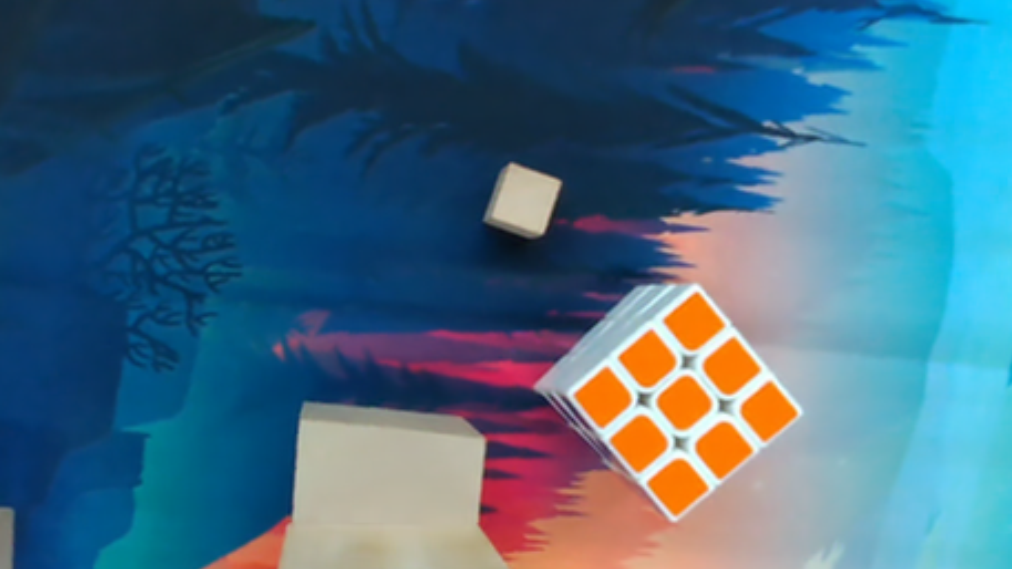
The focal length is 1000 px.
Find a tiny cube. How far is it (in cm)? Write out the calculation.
Position in the image: (528, 191)
Edge pixels: (512, 233), (533, 170)
Span in pixels = sqrt((533 - 512)^2 + (233 - 170)^2) = 66 px
Actual span ≈ 2.3 cm
Distance from the camera = focal length * actual span / span in pixels = 1000 * 2.3 / 66 = 34.8 cm
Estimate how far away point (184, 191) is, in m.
0.36
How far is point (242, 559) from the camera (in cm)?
36.8
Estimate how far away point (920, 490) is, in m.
0.38
